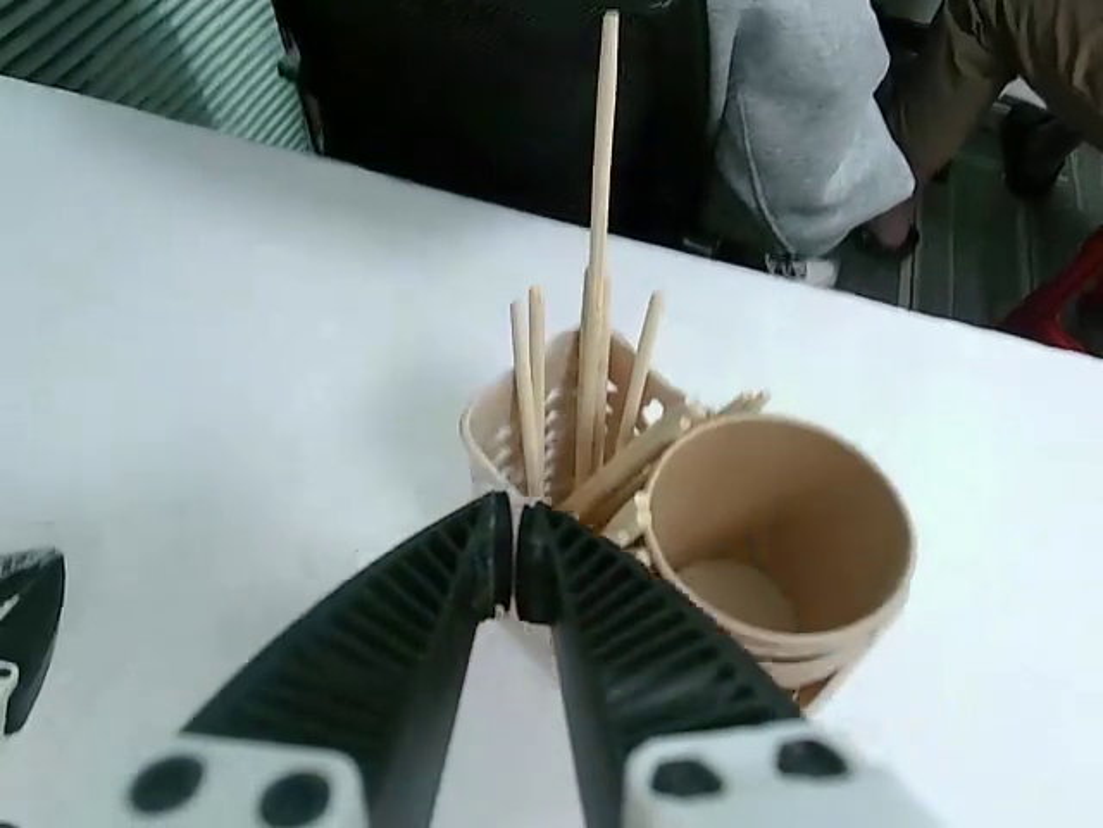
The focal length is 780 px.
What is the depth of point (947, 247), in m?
1.564
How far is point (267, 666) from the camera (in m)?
0.093
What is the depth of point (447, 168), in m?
0.660
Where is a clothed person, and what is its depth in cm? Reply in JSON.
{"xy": [802, 102], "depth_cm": 50.3}
